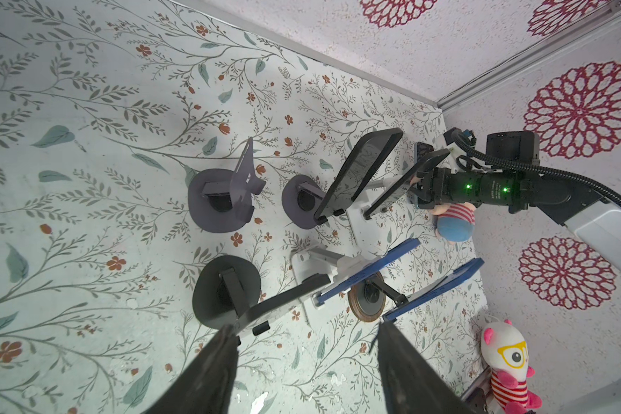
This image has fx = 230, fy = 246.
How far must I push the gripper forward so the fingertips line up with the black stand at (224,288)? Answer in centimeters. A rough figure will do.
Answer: 16
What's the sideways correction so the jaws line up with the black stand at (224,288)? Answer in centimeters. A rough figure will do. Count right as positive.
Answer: -10
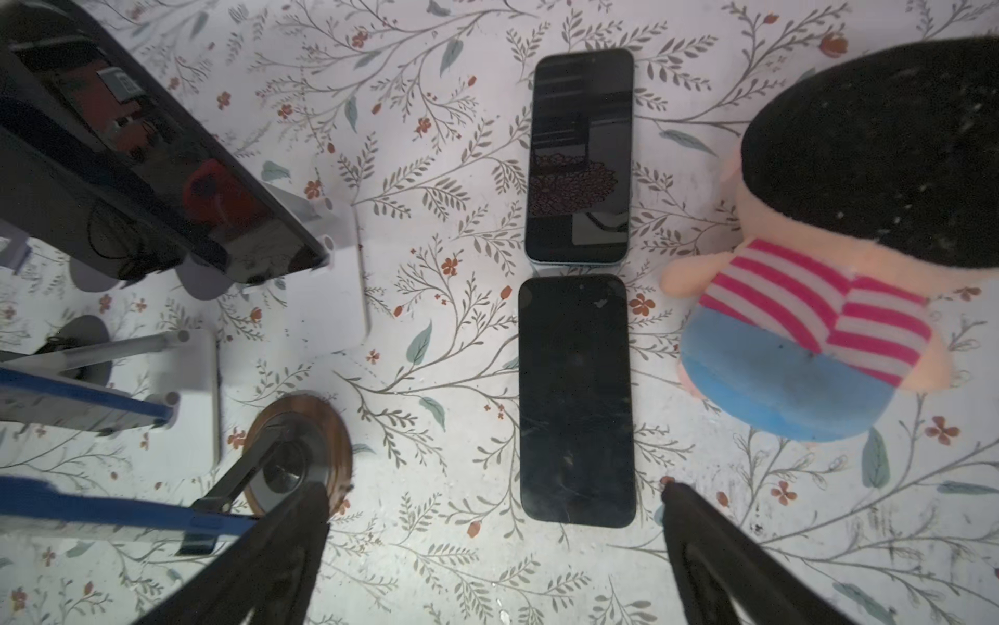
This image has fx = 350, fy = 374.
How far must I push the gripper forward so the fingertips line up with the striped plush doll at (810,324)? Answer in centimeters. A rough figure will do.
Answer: 6
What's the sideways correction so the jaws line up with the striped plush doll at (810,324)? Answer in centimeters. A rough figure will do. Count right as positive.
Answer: 13
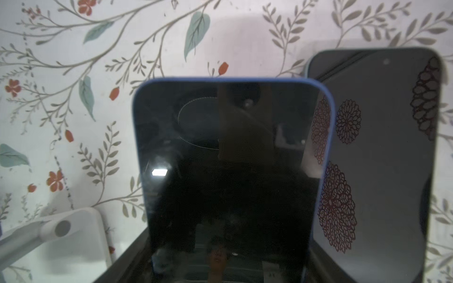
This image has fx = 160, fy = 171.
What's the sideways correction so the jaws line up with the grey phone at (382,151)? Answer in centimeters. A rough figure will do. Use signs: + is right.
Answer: 9
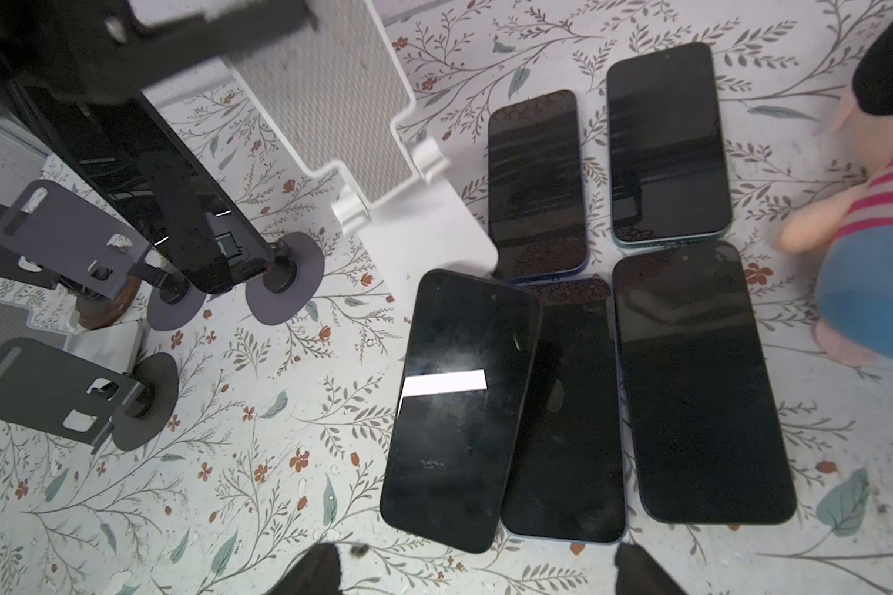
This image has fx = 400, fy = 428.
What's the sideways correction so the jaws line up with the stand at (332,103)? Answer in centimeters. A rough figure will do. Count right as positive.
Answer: -6
